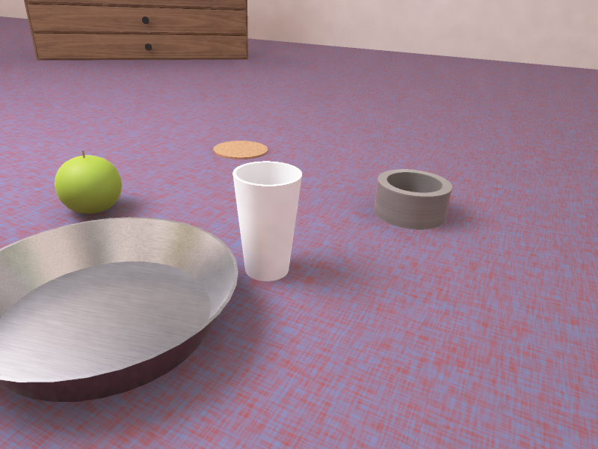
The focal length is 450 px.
Along the optical axis, the coaster near (x=240, y=150) is offset behind the cup near (x=267, y=216) by 423 millimetres.
Along the camera's viewing axis, pixel (x=421, y=9) is 2430 millimetres out.
The additional distance from the camera to pixel (x=555, y=38), beyond pixel (x=128, y=354), is 1846 millimetres.
